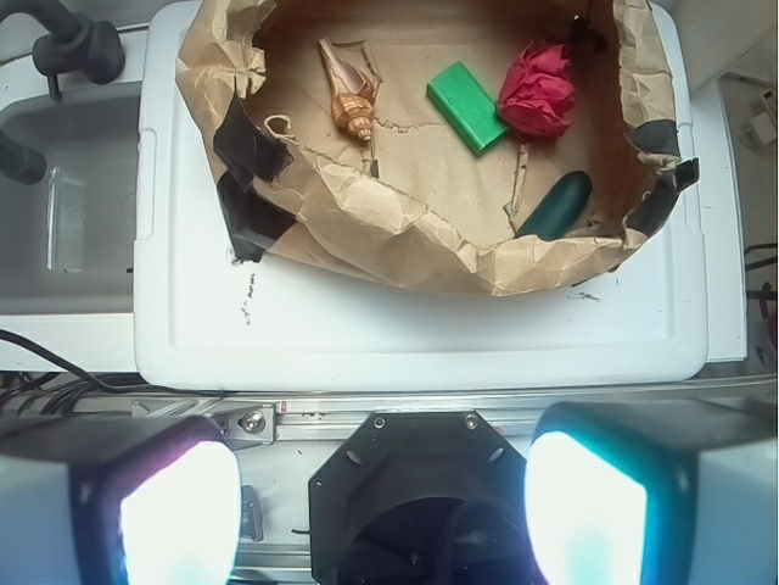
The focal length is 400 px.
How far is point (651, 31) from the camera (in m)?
0.184
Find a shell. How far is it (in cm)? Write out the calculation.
Location: (351, 98)
Endpoints: (330, 93), (372, 85)
Span in the image = sqrt((372 - 330)^2 + (93 - 85)^2) = 43 px
True span ≈ 3.0 cm
Distance from the camera = focal length * true span / span in the image = 400 * 3.0 / 43 = 27.9 cm
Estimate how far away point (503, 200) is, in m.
0.284
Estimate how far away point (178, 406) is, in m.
0.286
